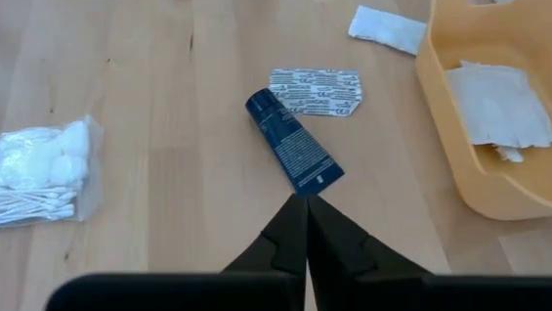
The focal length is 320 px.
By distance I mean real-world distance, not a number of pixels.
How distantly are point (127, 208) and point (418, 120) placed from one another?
27.4 centimetres

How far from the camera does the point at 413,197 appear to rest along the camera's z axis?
269 mm

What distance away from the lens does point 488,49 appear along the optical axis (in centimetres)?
32.8

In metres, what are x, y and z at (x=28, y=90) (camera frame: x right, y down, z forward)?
(-0.249, -0.066, 0.319)

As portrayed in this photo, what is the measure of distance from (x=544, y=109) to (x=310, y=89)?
0.220 meters

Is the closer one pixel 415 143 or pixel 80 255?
pixel 80 255

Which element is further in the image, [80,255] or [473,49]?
[473,49]

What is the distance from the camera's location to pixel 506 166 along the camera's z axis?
0.275 meters

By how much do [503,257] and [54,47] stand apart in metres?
0.474

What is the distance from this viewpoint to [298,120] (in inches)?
11.90

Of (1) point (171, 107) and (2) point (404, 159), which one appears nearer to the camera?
(2) point (404, 159)

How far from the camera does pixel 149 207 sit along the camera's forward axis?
268 mm

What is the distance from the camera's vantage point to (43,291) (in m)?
0.241

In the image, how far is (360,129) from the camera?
0.975ft

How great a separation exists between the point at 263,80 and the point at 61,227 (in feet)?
0.724

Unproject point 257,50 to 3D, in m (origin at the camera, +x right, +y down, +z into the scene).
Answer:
(-0.020, -0.112, 0.338)

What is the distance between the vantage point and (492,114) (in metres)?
0.284

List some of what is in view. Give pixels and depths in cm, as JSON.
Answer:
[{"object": "dark tube", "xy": [294, 155], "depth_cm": 27.1}, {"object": "sachet", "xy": [315, 91], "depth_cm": 31.0}]
